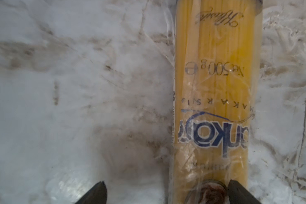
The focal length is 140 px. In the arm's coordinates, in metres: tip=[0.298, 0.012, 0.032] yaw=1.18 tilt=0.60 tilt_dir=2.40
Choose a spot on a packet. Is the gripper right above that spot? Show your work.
Packet: pixel (217, 77)
Where the gripper would land: (160, 178)
Gap right in the image ≈ 0.036 m
Gap up in the image ≈ 0.073 m
Image right, in the arm's axes = (cos(yaw), sin(yaw)) = (cos(1.18), sin(1.18)) = (0.381, 0.925)
Image up, in the arm's axes = (-sin(yaw), cos(yaw)) = (-0.925, 0.381)
Move = gap right × image right + gap up × image up = 0.036 × (0.381, 0.925) + 0.073 × (-0.925, 0.381) = (-0.054, 0.061) m
Goal = tip + move = (0.298, 0.012) + (-0.054, 0.061) = (0.244, 0.073) m
Distance to move = √((-0.054)² + 0.061²) = 0.081 m
Lined up (within 0.02 m)? 0.081 ≥ 0.02, so no
